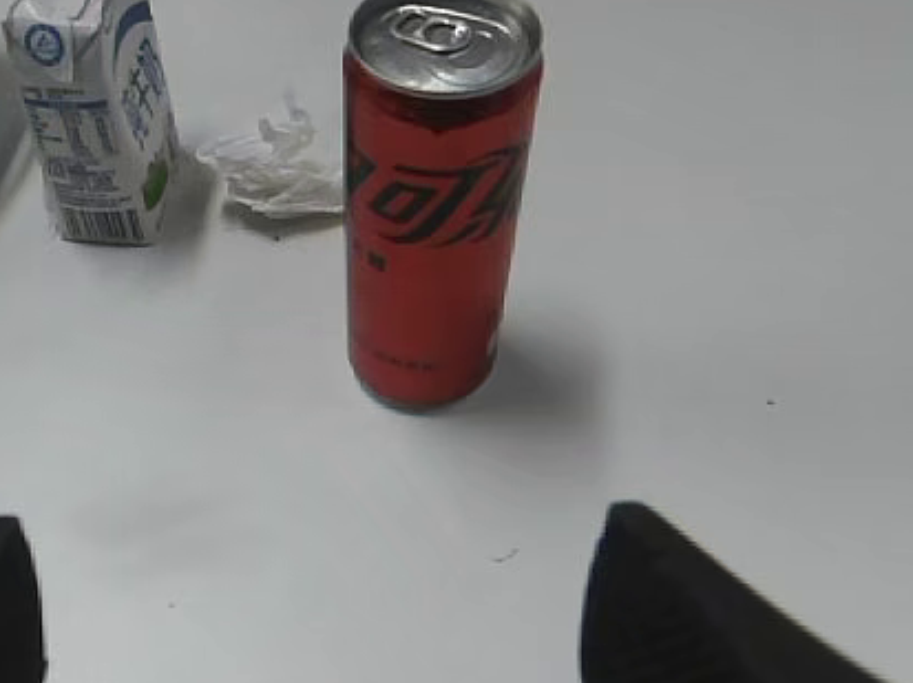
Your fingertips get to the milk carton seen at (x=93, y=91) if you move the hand 8 centimetres to the left, 0 centimetres up and 30 centimetres forward.
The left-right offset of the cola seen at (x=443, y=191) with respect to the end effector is 4 centimetres to the right.
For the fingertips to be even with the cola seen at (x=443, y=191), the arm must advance 21 centimetres.
